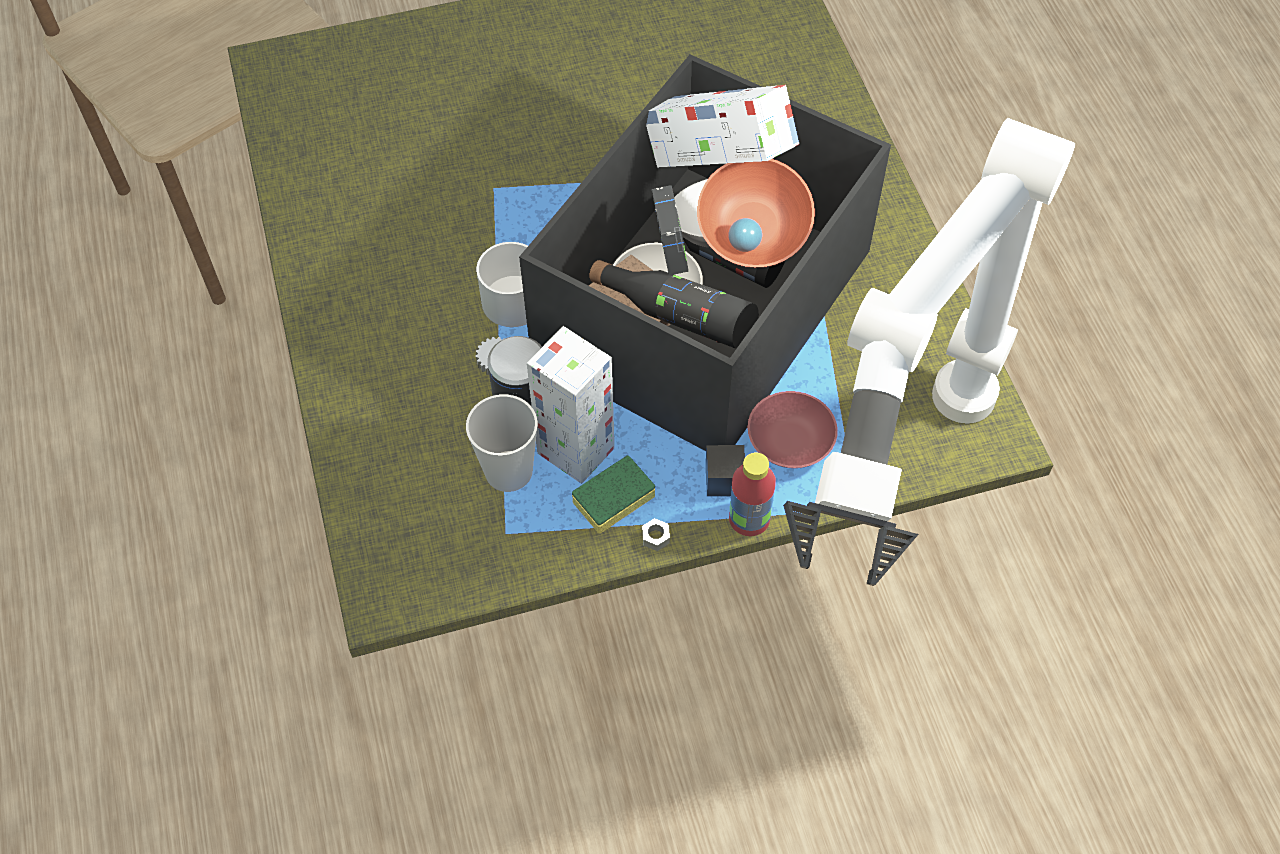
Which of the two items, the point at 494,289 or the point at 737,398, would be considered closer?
the point at 737,398

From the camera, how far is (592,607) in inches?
108.08

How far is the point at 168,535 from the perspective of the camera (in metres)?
2.824

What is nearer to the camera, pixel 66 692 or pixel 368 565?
pixel 368 565

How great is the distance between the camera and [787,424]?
1.969m

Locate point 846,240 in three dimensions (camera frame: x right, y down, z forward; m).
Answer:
(0.268, -0.242, 1.966)

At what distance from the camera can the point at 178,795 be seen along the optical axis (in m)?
2.567

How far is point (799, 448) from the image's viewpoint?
6.397ft

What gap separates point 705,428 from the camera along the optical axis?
1.907m

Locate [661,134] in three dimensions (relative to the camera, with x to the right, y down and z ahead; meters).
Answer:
(0.028, -0.379, 1.967)

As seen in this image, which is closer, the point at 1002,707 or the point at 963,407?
the point at 963,407

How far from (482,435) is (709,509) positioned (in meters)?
0.300

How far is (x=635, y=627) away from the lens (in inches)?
107.27

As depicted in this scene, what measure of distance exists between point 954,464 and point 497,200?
74.8 centimetres

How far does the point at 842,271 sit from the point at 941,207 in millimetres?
1279

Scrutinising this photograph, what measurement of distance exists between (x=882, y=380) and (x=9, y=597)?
6.328ft

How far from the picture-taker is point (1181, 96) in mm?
3392
